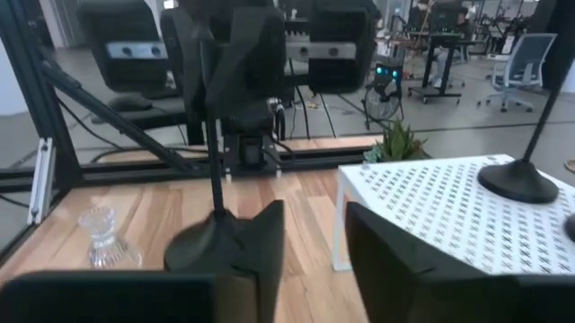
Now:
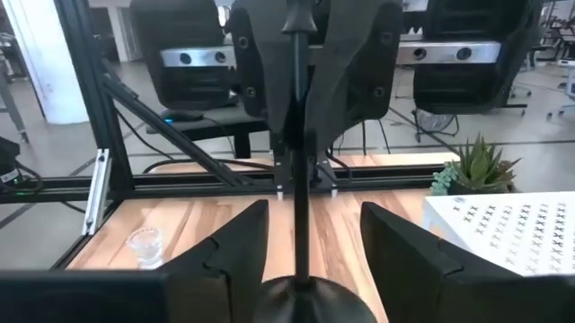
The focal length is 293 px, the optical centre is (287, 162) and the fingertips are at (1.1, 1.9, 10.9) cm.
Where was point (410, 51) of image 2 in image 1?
[297, 49]
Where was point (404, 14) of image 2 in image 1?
[288, 24]
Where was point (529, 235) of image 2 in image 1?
[409, 189]
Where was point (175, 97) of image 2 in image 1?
[120, 85]
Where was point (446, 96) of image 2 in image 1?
[332, 82]
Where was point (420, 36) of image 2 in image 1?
[308, 38]
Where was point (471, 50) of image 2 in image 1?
[338, 49]
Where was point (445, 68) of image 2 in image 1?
[327, 63]
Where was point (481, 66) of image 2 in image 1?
[348, 61]
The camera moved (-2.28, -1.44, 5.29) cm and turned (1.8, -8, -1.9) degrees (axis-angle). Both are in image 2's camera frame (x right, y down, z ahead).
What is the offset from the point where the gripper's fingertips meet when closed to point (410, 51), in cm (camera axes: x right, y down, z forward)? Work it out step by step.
Match in image 1: (297, 49)
Lens distortion: small
Corrected for the turn = (297, 49) rotated by (-1.8, 8, 1.9) degrees = (342, 59)
Shift in x = 342 - 410 = -68 px
Pixels from centre = 342 - 287 = 55 px
Depth = (focal length * move right - pixels from centre * move ahead) / shift = (293 * (-2.28) - 55 * 5.29) / (-68) = (-668.04 - 290.95) / (-68) = -958.99 / (-68) = 14.1 cm
Right of the camera = (x - centre x) * depth / focal length = (410 - 287) * 14.1 / 293 = 5.9 cm
Down from the camera = (y - centre y) * depth / focal length = (51 - 162) * 14.1 / 293 = -5.3 cm
Offset = (right, down, depth) - fingertips = (5.9, -5.3, 14.1) - (1.1, 1.9, 10.9) = (4.8, -7.2, 3.2) cm
Between the fingers? no
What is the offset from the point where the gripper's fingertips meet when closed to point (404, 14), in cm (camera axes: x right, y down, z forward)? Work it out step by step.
Match in image 1: (288, 24)
Lens distortion: small
Corrected for the turn = (288, 24) rotated by (-1.8, 8, 1.9) degrees = (333, 34)
Shift in x = 333 - 404 = -71 px
Pixels from centre = 333 - 287 = 46 px
Depth = (focal length * move right - pixels from centre * move ahead) / shift = (293 * (-2.28) - 46 * 5.29) / (-71) = (-668.04 - 243.34) / (-71) = -911.38 / (-71) = 12.8 cm
Right of the camera = (x - centre x) * depth / focal length = (404 - 287) * 12.8 / 293 = 5.1 cm
Down from the camera = (y - centre y) * depth / focal length = (14 - 162) * 12.8 / 293 = -6.5 cm
Offset = (right, down, depth) - fingertips = (5.1, -6.5, 12.8) - (1.1, 1.9, 10.9) = (4.0, -8.4, 1.9) cm
Between the fingers? no
